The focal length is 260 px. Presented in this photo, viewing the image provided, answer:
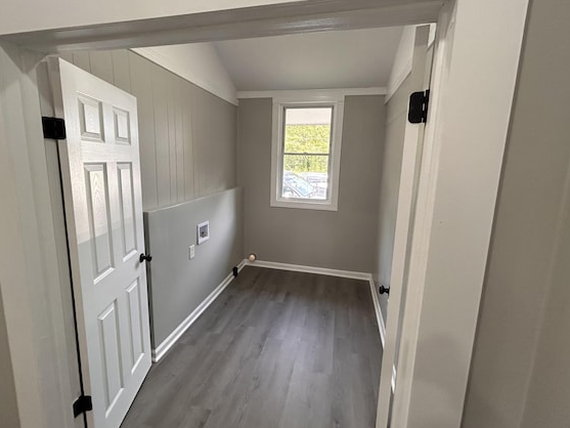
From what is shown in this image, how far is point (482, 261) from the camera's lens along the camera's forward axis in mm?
603

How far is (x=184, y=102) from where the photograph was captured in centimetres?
233

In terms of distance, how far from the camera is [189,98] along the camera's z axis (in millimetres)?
2408

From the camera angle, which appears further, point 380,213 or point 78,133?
point 380,213

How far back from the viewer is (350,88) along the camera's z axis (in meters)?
3.20

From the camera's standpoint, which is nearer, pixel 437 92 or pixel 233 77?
pixel 437 92

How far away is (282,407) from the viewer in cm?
176

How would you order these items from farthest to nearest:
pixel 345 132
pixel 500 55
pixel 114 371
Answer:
pixel 345 132 > pixel 114 371 > pixel 500 55

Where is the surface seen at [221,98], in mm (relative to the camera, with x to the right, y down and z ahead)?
(-761, -1381, 3055)

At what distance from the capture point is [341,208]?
3545 mm

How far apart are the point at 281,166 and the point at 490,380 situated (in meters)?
3.26

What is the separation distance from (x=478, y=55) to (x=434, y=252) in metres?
0.42

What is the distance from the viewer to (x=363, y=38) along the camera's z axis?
2.48 m

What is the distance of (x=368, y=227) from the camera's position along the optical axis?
11.4 ft

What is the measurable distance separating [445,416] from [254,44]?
121 inches

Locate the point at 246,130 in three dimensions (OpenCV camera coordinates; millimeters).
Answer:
(-550, -1178, 3616)

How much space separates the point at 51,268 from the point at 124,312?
0.65 m

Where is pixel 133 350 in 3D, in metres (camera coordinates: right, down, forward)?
(-0.98, 0.88, 1.70)

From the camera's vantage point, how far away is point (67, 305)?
1.13m

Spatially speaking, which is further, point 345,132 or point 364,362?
point 345,132

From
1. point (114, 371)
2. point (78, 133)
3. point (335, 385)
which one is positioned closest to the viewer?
point (78, 133)

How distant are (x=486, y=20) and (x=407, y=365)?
809 millimetres

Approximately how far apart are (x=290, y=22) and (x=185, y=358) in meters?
2.34
